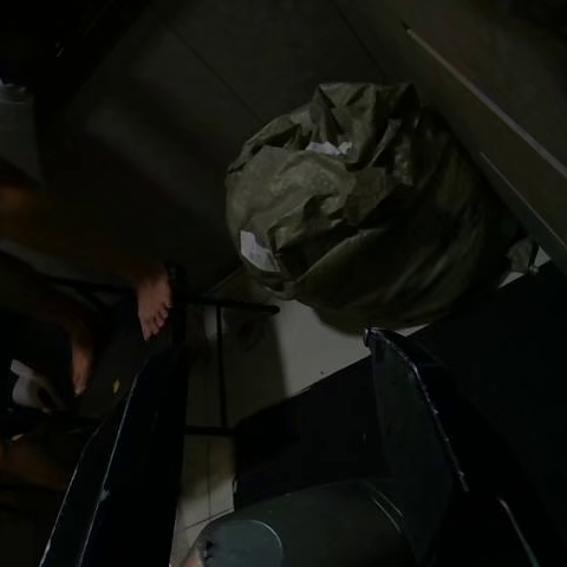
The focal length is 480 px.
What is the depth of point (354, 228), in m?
0.890
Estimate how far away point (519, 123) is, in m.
0.426
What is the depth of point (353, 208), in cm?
84.5
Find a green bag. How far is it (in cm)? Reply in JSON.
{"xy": [375, 201], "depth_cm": 83.4}
